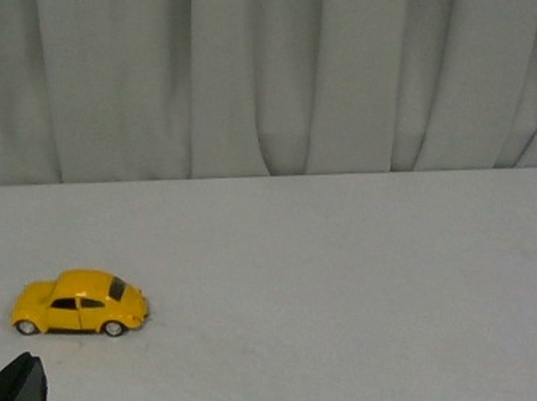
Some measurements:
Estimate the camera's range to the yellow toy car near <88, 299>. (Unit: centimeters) 46.5 centimeters
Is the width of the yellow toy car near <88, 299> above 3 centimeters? yes
